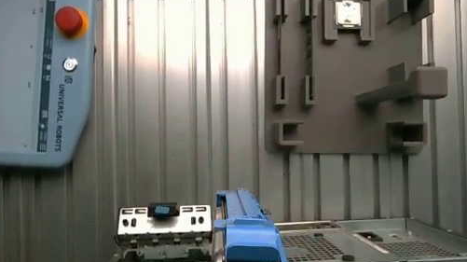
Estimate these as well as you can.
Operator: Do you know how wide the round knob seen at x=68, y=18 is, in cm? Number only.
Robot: 3.1
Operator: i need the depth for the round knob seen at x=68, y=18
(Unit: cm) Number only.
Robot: 42.0
